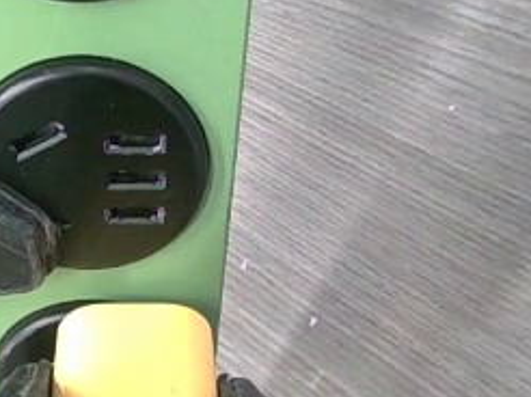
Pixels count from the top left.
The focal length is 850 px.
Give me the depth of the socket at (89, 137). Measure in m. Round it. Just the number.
0.12

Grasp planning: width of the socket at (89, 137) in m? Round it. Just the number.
0.03

